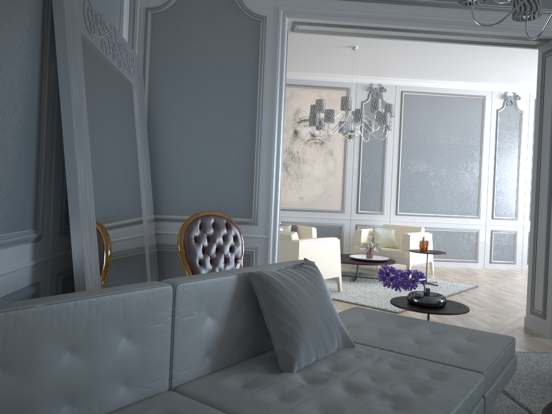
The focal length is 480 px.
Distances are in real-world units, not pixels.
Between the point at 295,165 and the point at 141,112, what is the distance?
4112 mm

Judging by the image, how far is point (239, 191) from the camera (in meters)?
3.29

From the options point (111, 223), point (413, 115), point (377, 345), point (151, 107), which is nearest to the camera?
point (377, 345)

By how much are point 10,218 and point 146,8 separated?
7.03 feet

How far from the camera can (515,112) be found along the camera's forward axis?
23.6ft

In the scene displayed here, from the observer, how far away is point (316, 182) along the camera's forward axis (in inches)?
275

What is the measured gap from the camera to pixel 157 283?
139 centimetres

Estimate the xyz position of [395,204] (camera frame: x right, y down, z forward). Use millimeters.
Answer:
(1776, 88, 7077)

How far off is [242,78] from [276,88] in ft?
0.81

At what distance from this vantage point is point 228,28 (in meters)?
3.28

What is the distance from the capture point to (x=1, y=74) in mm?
1471

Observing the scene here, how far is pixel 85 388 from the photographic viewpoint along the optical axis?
1.19 meters

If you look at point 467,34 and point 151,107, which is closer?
point 151,107

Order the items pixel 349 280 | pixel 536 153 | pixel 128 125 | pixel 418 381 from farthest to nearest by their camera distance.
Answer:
pixel 349 280, pixel 536 153, pixel 128 125, pixel 418 381

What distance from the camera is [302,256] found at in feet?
14.3

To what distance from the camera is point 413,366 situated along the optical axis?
5.51ft

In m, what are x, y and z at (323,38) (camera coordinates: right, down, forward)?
(0.53, -1.80, 5.37)

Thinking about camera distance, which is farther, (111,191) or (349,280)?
(349,280)

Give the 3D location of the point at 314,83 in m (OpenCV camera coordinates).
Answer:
(0.56, -1.68, 6.98)

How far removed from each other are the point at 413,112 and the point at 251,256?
15.4ft

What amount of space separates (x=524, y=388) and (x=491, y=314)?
1826mm

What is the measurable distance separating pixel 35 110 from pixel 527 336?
11.5 feet

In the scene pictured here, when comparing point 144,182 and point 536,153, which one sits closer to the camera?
point 144,182
